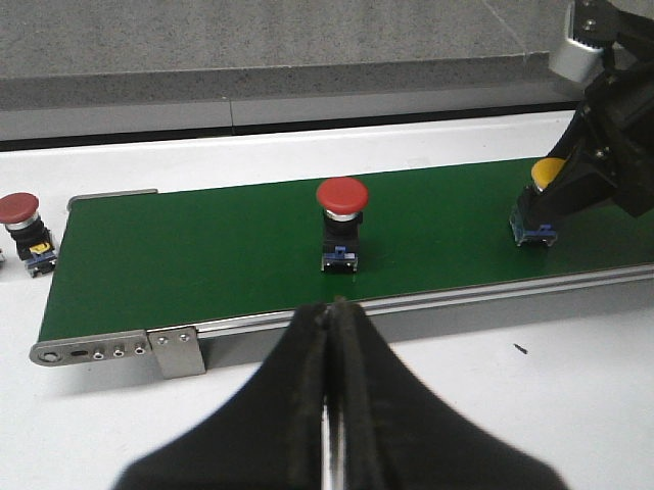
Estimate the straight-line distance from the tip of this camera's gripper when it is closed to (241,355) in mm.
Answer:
340

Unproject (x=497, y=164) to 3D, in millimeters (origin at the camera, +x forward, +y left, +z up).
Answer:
(519, -174, 61)

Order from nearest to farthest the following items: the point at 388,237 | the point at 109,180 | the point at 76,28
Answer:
the point at 388,237 → the point at 109,180 → the point at 76,28

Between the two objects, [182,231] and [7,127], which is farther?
[7,127]

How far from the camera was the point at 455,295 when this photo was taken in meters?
0.41

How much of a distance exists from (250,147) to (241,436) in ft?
1.95

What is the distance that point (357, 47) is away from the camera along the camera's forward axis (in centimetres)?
62.1

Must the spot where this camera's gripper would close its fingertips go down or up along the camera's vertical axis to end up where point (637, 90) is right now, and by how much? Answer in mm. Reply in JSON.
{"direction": "up", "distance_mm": 117}

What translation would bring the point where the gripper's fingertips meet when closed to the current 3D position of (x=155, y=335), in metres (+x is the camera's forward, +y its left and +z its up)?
(0.255, 0.126, -0.049)

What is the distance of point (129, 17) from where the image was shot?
65.1 centimetres

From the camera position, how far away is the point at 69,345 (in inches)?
14.15

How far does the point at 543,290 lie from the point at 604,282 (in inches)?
2.14

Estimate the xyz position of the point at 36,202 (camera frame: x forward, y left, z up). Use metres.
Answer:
(0.451, 0.259, 0.019)

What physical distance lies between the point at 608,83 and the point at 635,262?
17.7 centimetres

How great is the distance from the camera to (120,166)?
60.0 cm

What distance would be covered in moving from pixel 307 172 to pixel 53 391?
342mm

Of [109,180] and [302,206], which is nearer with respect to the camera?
[302,206]

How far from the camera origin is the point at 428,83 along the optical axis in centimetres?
63.0

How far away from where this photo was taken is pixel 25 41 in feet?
1.97

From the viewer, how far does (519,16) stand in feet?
2.27

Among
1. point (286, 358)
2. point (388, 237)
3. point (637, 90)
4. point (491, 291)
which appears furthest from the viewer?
point (388, 237)

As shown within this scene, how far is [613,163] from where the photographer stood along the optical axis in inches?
13.29

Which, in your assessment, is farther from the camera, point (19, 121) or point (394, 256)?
point (19, 121)

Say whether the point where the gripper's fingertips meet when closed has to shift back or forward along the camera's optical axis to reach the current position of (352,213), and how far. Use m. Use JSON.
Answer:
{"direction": "forward", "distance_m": 0.255}

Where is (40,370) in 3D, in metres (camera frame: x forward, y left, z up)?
(0.419, 0.237, -0.120)

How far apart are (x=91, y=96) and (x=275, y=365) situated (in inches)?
22.92

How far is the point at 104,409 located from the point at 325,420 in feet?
1.15
